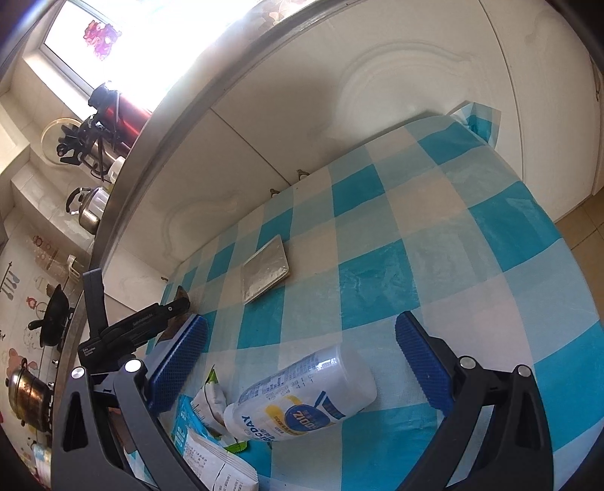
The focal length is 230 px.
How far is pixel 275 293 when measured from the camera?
217mm

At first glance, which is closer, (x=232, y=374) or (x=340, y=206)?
(x=232, y=374)

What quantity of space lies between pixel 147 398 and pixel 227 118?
0.987ft

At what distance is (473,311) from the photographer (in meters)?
0.100

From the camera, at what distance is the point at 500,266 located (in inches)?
3.92

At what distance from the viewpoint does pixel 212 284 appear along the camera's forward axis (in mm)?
315

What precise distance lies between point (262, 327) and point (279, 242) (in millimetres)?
90

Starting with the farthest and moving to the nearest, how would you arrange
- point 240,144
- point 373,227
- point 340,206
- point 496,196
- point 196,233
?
point 196,233 > point 240,144 > point 340,206 > point 373,227 > point 496,196

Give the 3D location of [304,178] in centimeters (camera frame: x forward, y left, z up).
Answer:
(30.7, -0.2, 9.8)

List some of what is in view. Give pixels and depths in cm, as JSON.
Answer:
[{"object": "bottle", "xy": [305, 396], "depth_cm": 9.4}, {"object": "checked tablecloth", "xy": [433, 233], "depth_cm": 14.4}]

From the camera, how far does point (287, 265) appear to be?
0.218 m

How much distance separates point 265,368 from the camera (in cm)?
17.1

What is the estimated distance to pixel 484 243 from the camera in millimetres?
114

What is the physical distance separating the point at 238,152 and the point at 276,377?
284 mm

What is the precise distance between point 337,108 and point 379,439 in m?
0.319

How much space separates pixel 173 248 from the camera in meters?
0.443

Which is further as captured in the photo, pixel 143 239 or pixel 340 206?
pixel 143 239

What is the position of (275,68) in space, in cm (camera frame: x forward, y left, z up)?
(20.8, 3.2, 20.9)
